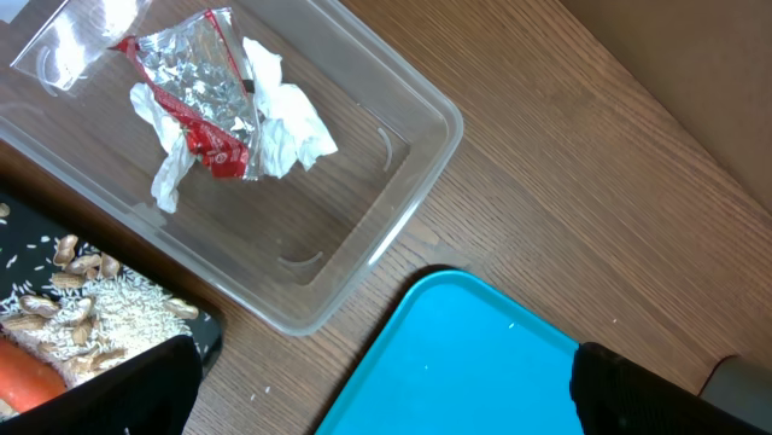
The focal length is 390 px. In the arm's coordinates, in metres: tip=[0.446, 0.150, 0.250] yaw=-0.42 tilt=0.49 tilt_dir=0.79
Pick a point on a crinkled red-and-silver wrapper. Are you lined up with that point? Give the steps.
Crinkled red-and-silver wrapper: at (188, 58)
Spot straight below the gripper: (333, 256)
Gap right in the picture ≈ -0.104 m
Gap up in the picture ≈ 0.144 m
Picture right, in the arm's axes = (cos(yaw), sin(yaw)) = (cos(-0.42), sin(-0.42)) = (0.913, -0.408)
Picture up, in the arm's axes = (-sin(yaw), cos(yaw)) = (0.408, 0.913)
Move = gap right × picture right + gap up × picture up = -0.104 × (0.913, -0.408) + 0.144 × (0.408, 0.913) = (-0.036, 0.174) m
Goal = tip + move = (0.446, 0.150) + (-0.036, 0.174) = (0.410, 0.324) m
Length of the move = √((-0.036)² + 0.174²) = 0.178 m
Lined up (within 0.02 m)? 0.178 ≥ 0.02, so no
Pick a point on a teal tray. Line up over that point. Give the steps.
Teal tray: at (462, 372)
Spot straight below the gripper: (333, 256)
Gap right in the picture ≈ 0.120 m
Gap up in the picture ≈ -0.110 m
Picture right, in the arm's axes = (cos(yaw), sin(yaw)) = (cos(-0.42), sin(-0.42)) = (0.913, -0.408)
Picture up, in the arm's axes = (-sin(yaw), cos(yaw)) = (0.408, 0.913)
Move = gap right × picture right + gap up × picture up = 0.120 × (0.913, -0.408) + (-0.110) × (0.408, 0.913) = (0.065, -0.149) m
Goal = tip + move = (0.446, 0.150) + (0.065, -0.149) = (0.511, 0.001) m
Length of the move = √(0.065² + (-0.149)²) = 0.163 m
Already lined up (within 0.02 m)? 0.163 ≥ 0.02, so no
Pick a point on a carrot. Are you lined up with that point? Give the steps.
Carrot: at (30, 381)
Spot straight below the gripper: (333, 256)
Gap right in the picture ≈ -0.220 m
Gap up in the picture ≈ -0.088 m
Picture right, in the arm's axes = (cos(yaw), sin(yaw)) = (cos(-0.42), sin(-0.42)) = (0.913, -0.408)
Picture up, in the arm's axes = (-sin(yaw), cos(yaw)) = (0.408, 0.913)
Move = gap right × picture right + gap up × picture up = -0.220 × (0.913, -0.408) + (-0.088) × (0.408, 0.913) = (-0.237, 0.009) m
Goal = tip + move = (0.446, 0.150) + (-0.237, 0.009) = (0.209, 0.159) m
Length of the move = √((-0.237)² + 0.009²) = 0.237 m
Lined up (within 0.02 m)? 0.237 ≥ 0.02, so no
